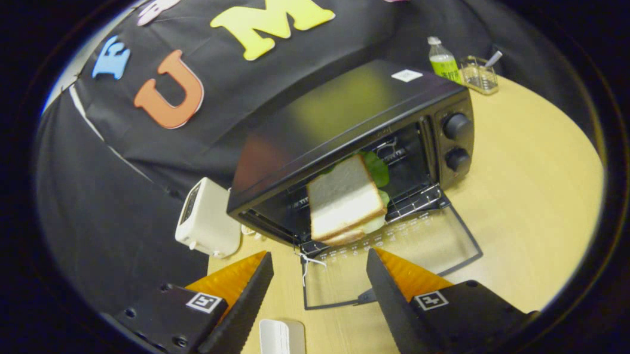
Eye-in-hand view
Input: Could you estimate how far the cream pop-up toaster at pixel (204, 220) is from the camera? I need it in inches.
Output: 15.7 in
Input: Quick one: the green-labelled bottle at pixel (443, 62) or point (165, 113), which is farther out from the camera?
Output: Point (165, 113)
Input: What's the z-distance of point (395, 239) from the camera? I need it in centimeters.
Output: 26.9 cm
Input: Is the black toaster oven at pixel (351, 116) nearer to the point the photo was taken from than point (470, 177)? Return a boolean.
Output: True
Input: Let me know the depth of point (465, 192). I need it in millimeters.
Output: 246 mm
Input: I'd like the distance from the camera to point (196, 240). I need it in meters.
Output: 0.384 m
